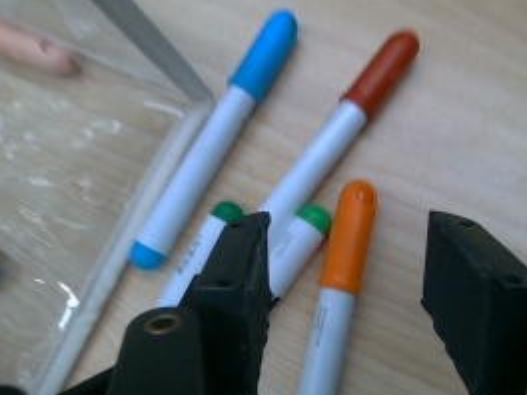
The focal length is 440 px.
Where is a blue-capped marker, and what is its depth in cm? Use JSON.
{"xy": [218, 140], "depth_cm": 19.2}
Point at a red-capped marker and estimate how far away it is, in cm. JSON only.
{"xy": [338, 126], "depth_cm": 19.0}
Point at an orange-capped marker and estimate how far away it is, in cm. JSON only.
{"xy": [342, 266], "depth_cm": 17.4}
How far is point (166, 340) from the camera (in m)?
0.066
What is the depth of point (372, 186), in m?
0.184
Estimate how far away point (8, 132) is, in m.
0.215
